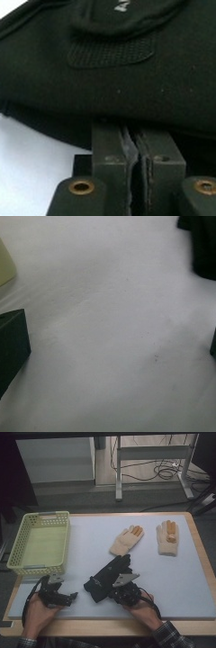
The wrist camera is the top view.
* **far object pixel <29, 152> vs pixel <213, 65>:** pixel <29, 152>
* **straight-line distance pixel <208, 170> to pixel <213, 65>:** 35 mm
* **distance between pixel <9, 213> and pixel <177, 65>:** 69 mm
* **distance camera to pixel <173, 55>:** 83 mm
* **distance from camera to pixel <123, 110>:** 81 mm
